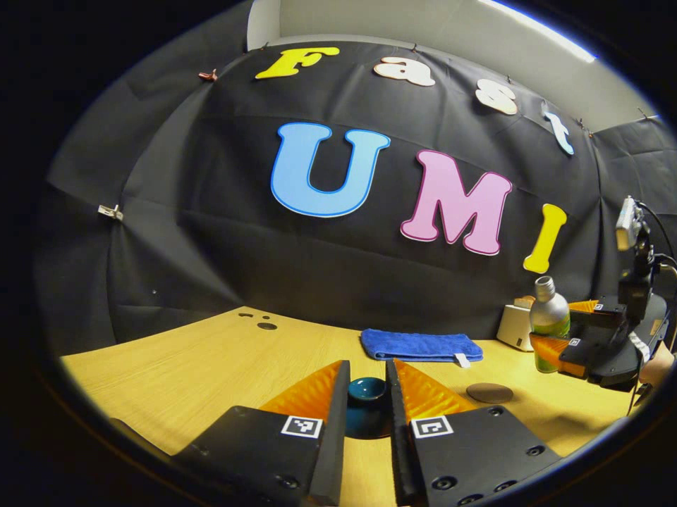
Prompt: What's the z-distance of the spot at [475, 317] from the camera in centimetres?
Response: 62.0 centimeters from the camera.

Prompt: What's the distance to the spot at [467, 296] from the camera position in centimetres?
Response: Depth: 61.1 centimeters.

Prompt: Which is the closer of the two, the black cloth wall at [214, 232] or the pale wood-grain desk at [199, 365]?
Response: The pale wood-grain desk is nearer the lens.

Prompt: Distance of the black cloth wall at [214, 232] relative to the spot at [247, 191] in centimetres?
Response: Estimated: 16.9 centimeters.

